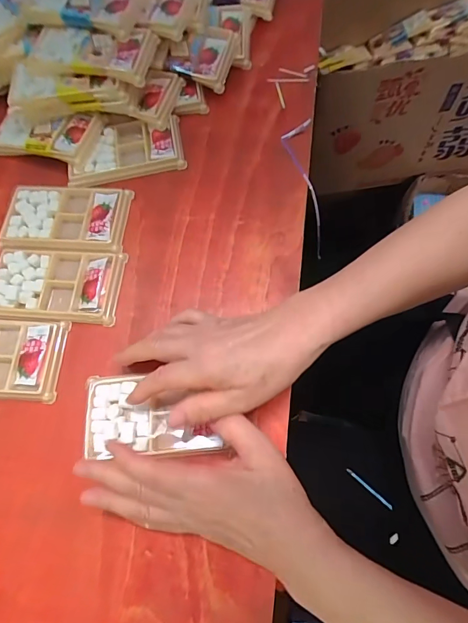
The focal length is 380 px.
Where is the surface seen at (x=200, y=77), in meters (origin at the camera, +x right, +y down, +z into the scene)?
(-0.040, -0.283, 0.455)

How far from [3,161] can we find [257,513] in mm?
490

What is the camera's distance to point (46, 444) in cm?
34.8

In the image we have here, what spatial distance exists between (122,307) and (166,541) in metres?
0.216

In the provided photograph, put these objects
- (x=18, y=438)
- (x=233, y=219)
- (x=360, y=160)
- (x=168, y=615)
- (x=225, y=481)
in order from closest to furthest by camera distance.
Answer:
(x=225, y=481), (x=168, y=615), (x=18, y=438), (x=233, y=219), (x=360, y=160)

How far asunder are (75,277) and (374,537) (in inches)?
16.39

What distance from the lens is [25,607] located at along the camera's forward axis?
305 millimetres

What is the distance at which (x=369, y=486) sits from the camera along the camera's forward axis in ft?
1.411

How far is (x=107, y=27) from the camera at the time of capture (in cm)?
42.4

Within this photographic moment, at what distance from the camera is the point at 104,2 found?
16.99 inches

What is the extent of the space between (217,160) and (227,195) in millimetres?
51

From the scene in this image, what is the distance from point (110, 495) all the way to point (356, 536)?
0.881 ft

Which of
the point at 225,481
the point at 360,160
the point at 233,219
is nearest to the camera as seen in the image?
the point at 225,481

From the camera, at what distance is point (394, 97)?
0.640 m

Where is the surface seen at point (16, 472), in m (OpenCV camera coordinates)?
(-0.193, 0.143, 0.340)

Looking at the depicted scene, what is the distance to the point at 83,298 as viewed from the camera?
1.259 feet

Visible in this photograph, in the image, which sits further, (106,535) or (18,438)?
(18,438)

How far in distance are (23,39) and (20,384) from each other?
40.9cm

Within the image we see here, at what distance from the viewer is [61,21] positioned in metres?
0.433

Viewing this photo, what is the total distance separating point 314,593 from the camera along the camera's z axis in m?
0.247

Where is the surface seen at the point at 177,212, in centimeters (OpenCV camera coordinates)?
(-6.3, -11.1, 42.2)

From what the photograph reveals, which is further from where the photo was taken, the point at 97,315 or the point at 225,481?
the point at 97,315

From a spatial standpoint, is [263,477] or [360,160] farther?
[360,160]
